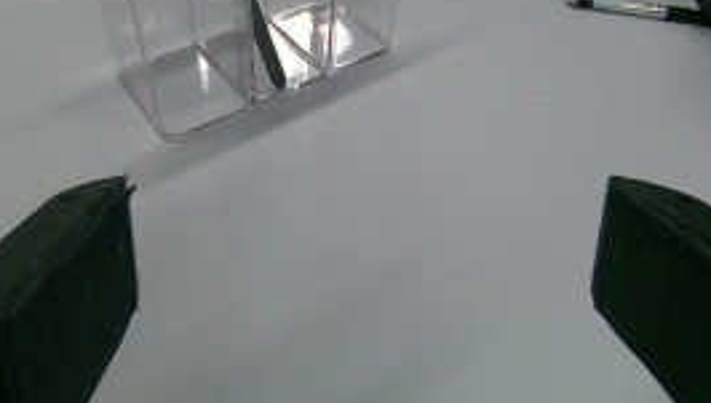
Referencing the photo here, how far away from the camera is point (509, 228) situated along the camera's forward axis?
231 mm

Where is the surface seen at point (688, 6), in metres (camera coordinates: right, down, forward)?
(0.192, -0.114, 0.347)

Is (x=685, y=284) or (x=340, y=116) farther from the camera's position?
(x=340, y=116)

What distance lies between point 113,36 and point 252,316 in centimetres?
13.1

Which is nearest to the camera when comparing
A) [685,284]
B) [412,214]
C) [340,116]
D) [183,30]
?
[685,284]

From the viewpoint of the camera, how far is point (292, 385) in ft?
0.598

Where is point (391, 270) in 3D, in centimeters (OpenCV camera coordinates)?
(1.2, 2.5, 21.3)

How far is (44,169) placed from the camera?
0.229 metres

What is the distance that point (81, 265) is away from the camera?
75 mm

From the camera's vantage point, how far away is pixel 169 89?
0.225 meters

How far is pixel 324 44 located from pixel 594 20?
0.166m

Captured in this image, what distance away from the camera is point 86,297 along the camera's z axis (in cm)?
7.7

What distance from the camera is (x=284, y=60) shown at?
0.832 feet

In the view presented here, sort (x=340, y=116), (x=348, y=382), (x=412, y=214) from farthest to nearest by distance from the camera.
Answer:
1. (x=340, y=116)
2. (x=412, y=214)
3. (x=348, y=382)

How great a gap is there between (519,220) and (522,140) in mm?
46

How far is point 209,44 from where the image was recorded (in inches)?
8.70

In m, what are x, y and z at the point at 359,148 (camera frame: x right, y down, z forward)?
(0.001, -0.023, 0.252)

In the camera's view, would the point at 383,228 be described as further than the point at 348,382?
Yes

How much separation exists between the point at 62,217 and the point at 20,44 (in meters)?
0.254

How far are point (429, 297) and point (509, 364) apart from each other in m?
0.033

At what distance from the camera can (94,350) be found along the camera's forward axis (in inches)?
3.15

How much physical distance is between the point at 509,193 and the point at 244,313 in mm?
117

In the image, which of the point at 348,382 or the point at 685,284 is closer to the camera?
the point at 685,284
